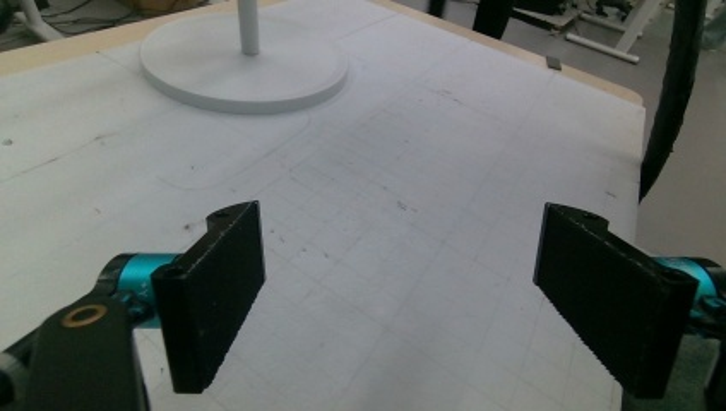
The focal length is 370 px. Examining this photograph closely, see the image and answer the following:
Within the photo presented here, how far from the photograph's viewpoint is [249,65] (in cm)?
37.0

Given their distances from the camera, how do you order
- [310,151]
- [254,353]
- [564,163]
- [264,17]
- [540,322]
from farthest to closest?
[264,17], [564,163], [310,151], [540,322], [254,353]

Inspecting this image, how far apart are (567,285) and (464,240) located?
0.566 ft

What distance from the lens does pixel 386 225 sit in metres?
0.26

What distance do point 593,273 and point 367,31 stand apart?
1.640ft

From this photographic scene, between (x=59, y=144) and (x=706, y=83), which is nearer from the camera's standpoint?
(x=59, y=144)

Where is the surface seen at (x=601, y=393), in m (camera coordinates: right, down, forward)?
(0.129, 0.102, 0.199)

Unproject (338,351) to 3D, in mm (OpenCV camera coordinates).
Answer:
(-13, 76, 193)

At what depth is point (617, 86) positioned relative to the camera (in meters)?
0.55

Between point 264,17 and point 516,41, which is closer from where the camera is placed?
point 264,17

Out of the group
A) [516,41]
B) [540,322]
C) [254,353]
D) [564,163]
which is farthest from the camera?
[516,41]

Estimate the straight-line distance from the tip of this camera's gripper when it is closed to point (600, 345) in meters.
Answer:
0.06

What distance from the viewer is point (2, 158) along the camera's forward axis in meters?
0.25

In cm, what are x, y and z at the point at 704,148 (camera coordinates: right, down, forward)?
(168.9, -28.3, 182.6)

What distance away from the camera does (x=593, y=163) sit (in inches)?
14.24

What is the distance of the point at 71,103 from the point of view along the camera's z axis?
303mm

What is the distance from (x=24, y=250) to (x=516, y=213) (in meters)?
0.32

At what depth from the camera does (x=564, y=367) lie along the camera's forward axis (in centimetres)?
20.6

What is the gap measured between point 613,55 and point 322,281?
312.1 centimetres

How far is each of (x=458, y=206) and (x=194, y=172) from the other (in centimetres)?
19.8

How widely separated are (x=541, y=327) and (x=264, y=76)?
1.038 ft

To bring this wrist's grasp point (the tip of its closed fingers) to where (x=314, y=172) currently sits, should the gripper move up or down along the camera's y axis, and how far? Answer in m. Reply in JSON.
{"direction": "up", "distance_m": 0.033}

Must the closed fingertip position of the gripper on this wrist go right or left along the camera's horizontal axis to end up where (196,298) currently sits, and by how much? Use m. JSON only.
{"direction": "left", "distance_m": 0.040}

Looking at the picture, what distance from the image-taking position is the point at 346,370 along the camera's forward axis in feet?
0.61

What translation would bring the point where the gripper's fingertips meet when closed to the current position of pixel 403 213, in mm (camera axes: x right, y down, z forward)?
(20, -2, 158)

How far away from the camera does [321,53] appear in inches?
16.23
